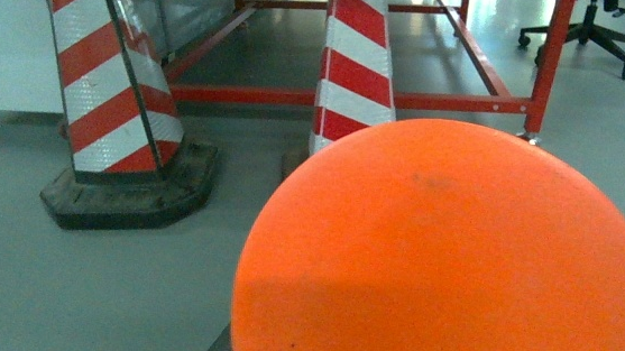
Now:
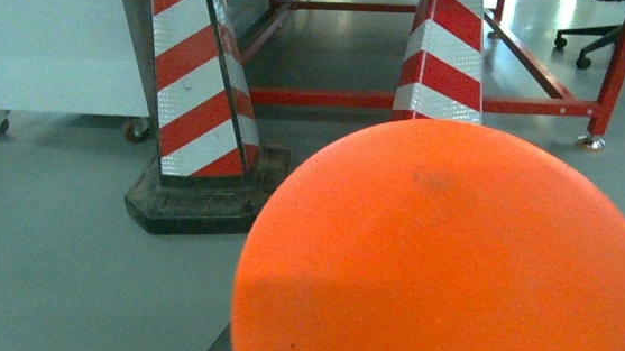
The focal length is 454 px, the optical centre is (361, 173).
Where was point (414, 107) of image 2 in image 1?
[323, 103]
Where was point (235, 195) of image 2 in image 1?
[149, 191]
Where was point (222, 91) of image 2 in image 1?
[129, 87]
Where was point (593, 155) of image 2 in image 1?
hidden
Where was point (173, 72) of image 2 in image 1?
[77, 69]
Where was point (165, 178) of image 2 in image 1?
[78, 174]
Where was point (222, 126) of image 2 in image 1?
[132, 122]
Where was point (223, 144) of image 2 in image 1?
[134, 140]
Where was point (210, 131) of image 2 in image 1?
[119, 128]
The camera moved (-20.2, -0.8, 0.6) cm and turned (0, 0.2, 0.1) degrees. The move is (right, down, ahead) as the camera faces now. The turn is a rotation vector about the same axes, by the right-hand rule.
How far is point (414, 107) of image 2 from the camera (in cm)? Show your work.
Match in image 1: (323, 103)
Lens distortion: small
With the camera's turn undone = (323, 103) rotated by (0, -0.2, -0.1) degrees = (321, 103)
Parallax in x = 321 - 414 = -93 px
Pixels from centre = 321 - 361 = -40 px
Depth = (focal length * move right - pixels from centre * move ahead) / parallax = (454 * (-20.2) - (-40) * 0.6) / (-93) = (-9170.8 - (-24)) / (-93) = -9146.8 / (-93) = 98.4 cm
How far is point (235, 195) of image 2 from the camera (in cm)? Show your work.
Match in image 1: (149, 191)
Lens distortion: small
With the camera's turn undone = (149, 191) rotated by (0, -0.2, -0.1) degrees = (147, 191)
Parallax in x = 147 - 235 = -88 px
Pixels from centre = 147 - 361 = -214 px
Depth = (focal length * move right - pixels from centre * move ahead) / parallax = (454 * (-20.2) - (-214) * 0.6) / (-88) = (-9170.8 - (-128.4)) / (-88) = -9042.4 / (-88) = 102.8 cm
